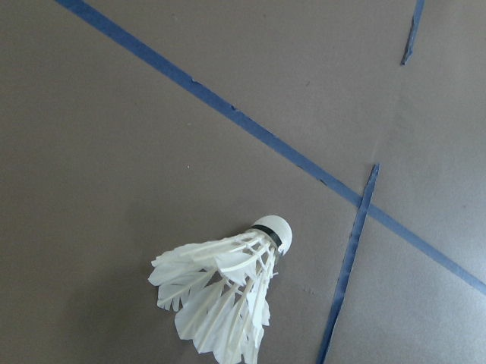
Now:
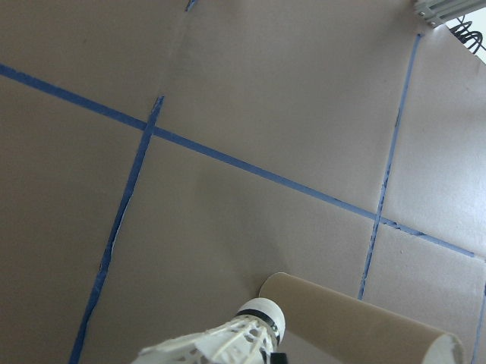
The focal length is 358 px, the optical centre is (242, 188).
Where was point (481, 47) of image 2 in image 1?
out of view
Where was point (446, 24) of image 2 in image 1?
out of view
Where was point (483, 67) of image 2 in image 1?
out of view
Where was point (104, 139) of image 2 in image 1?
[319, 214]
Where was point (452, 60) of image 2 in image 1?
out of view
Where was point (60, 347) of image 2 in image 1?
out of view
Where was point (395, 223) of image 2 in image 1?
out of view
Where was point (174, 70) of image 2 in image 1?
[390, 134]
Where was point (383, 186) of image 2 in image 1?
out of view
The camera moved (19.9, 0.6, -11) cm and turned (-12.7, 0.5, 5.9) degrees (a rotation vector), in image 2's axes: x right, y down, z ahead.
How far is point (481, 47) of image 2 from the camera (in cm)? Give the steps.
In image 1: out of view, so can't triangulate
Depth by eye: about 74.6 cm
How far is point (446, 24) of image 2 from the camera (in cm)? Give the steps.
In image 1: out of view, so can't triangulate
Depth by eye: about 67.7 cm
